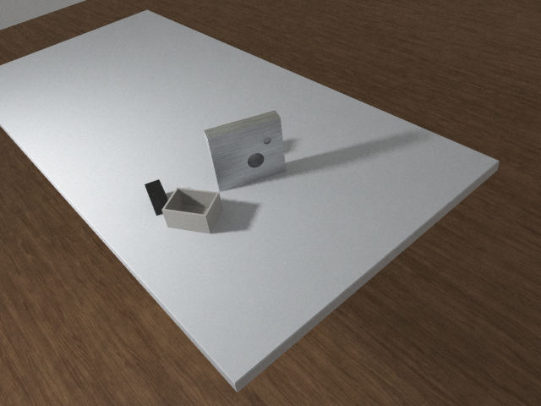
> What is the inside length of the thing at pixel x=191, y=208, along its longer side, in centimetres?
9.1 cm
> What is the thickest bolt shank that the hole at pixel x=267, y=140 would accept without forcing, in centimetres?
1.8 cm
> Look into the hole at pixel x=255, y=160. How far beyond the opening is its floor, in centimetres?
2.2 cm
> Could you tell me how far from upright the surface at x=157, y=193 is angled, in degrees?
89 deg
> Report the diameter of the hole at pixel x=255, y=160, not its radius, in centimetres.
3.9 cm
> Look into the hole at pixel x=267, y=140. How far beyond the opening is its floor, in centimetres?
0.5 cm
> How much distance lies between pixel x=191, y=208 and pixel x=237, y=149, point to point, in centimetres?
16.5 cm
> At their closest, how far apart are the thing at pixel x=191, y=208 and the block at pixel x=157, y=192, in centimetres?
1.6 cm
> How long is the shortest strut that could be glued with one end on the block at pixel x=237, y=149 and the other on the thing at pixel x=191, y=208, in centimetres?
5.6 cm
